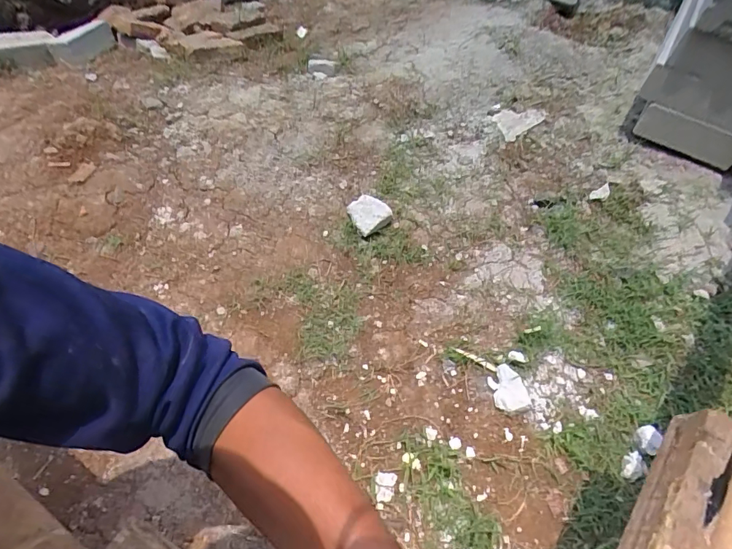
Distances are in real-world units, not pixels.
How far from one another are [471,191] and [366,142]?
0.857 feet

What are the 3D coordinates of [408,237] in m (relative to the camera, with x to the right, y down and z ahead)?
(0.081, -0.069, 0.869)

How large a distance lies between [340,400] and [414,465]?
0.462 ft

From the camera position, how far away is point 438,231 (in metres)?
0.880

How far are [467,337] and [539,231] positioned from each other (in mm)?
268

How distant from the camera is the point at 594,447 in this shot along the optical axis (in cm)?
66.2

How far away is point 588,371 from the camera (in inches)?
28.71

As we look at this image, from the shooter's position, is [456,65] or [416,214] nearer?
[416,214]

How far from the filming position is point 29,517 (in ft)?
1.109

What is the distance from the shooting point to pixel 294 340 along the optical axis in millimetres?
733

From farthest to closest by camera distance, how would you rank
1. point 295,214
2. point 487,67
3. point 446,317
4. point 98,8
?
point 98,8
point 487,67
point 295,214
point 446,317

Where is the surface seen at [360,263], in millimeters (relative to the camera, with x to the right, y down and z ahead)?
(-11, -21, 843)

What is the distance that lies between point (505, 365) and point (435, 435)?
0.160m

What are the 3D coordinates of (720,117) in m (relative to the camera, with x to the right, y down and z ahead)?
(0.685, -0.303, 0.888)

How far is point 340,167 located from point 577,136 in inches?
21.02

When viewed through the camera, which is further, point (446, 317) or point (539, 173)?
point (539, 173)

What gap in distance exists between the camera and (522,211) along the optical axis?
2.947ft

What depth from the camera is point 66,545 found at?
0.328 metres

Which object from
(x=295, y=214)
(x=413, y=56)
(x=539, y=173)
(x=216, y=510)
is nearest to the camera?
(x=216, y=510)

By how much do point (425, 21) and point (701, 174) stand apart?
888mm

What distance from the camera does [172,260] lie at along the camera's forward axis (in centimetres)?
80.5

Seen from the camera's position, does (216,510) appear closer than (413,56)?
Yes

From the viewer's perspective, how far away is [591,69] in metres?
1.156
